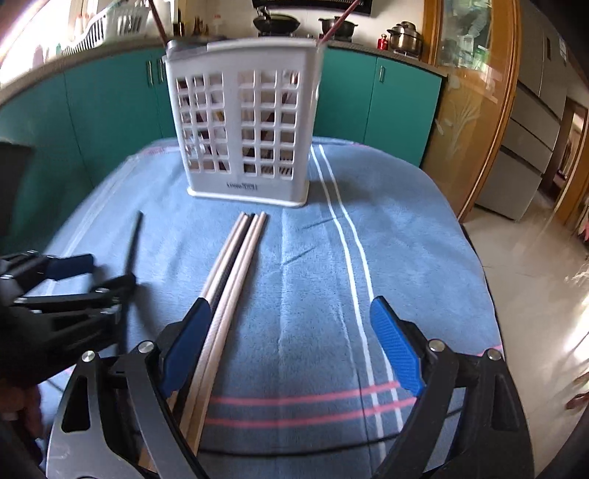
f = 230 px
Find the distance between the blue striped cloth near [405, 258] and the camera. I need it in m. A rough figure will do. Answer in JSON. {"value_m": 0.19}
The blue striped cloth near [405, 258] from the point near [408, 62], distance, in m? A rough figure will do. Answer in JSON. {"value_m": 1.34}
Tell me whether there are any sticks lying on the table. Yes, several long, thin sticks are lying on it.
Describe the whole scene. A table covered with a blue cloth with white and pink stripes stands in a room with green cabinets. A white perforated basket sits at the far end of the table, with a bundle of light and dark sticks in front of it. Black gripper parts with blue pads reach in from the bottom and left, and pots and other kitchenware sit on the counter behind.
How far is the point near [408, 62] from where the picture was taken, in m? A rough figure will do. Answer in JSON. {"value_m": 0.86}
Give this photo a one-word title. Kitchen
